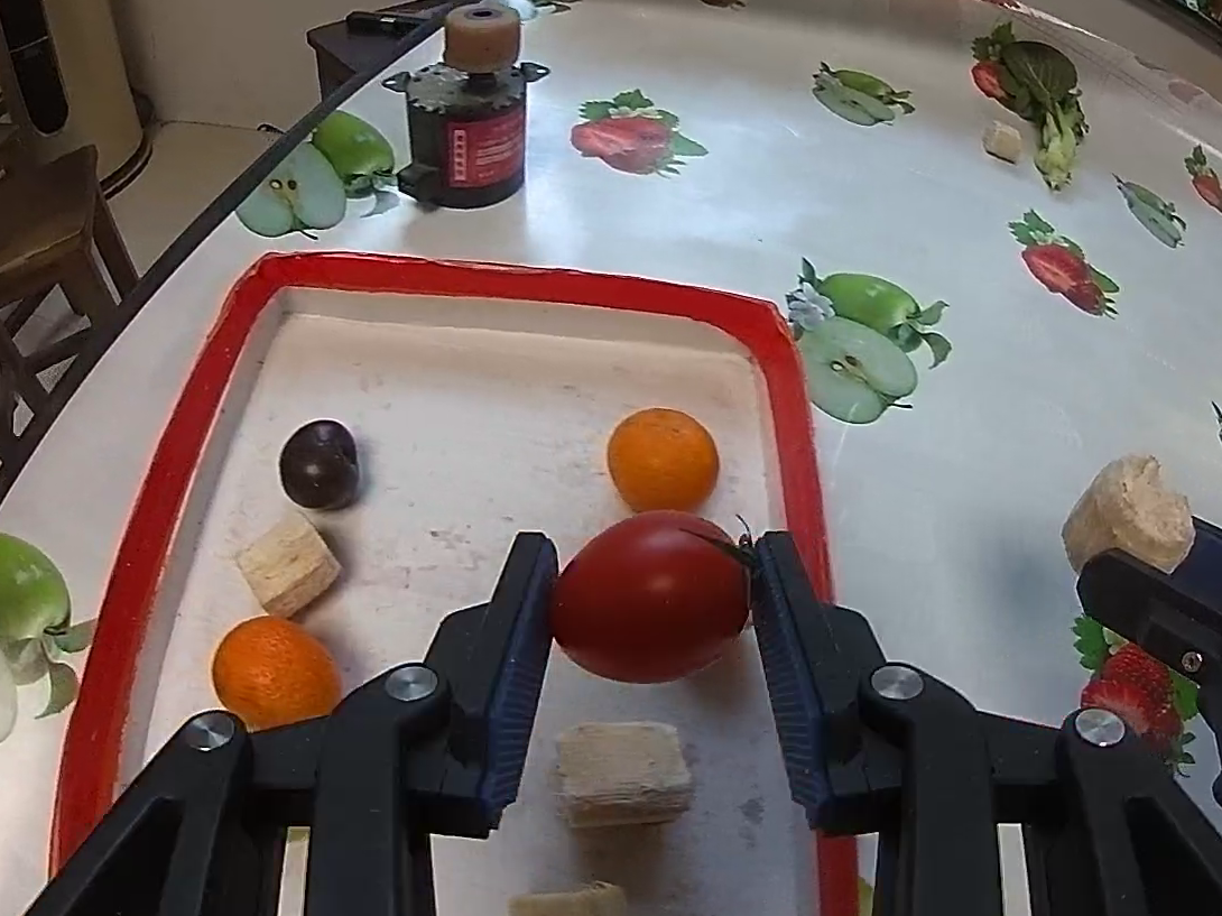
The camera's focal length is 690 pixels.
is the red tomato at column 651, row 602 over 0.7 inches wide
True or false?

True

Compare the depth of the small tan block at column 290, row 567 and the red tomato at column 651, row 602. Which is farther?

The small tan block

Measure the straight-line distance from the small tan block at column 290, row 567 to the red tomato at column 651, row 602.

0.122 meters

